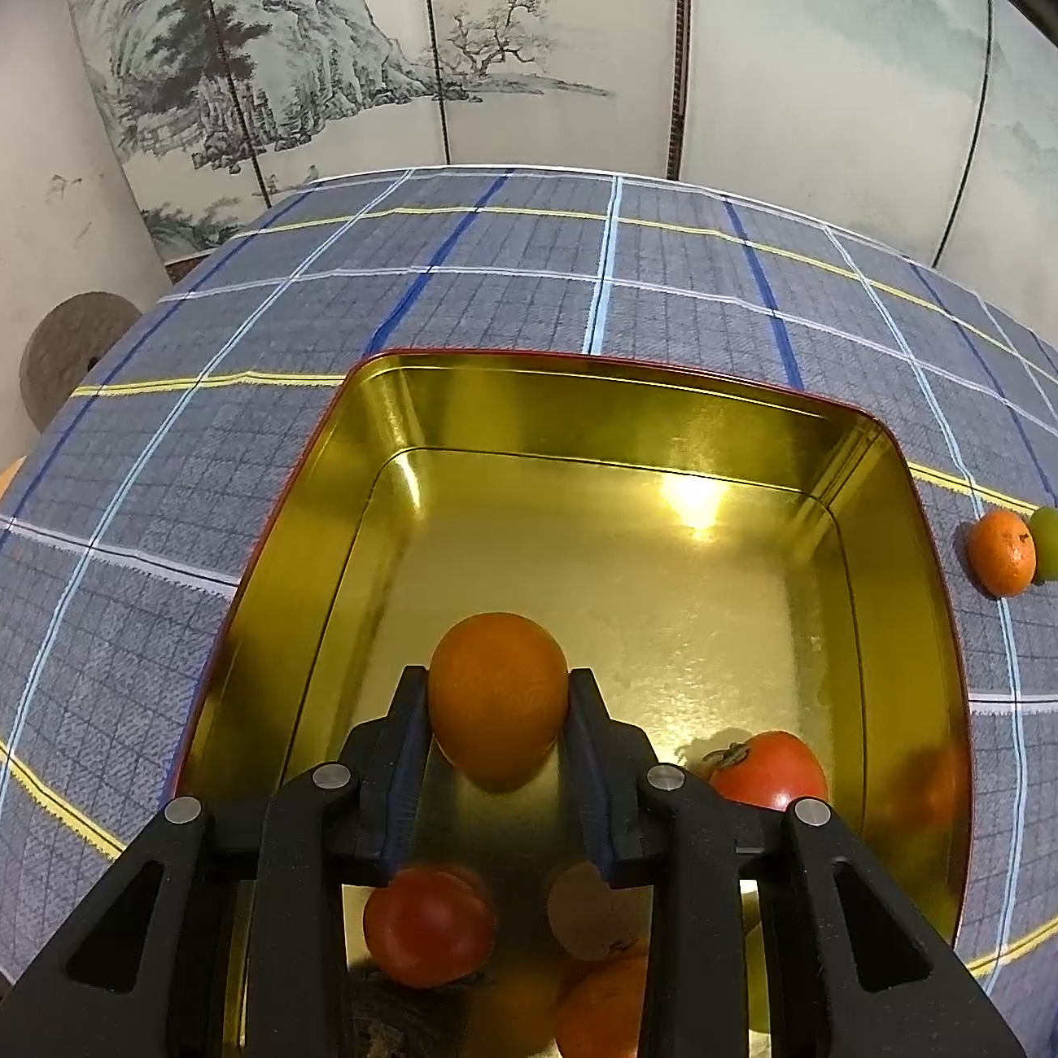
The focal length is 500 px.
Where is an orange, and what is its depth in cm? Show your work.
Location: (496, 699)
Edges: (428, 702), (567, 702)
Span in the image = 567 - 428 = 139 px
Physical span: about 3.0 cm
Depth = focal length * physical span / span in the image = 500 * 3.0 / 139 = 10.8 cm
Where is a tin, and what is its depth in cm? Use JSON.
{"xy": [622, 391], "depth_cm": 14.5}
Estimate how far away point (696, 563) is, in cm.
15.5
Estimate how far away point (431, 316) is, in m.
0.24
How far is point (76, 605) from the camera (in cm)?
16.4
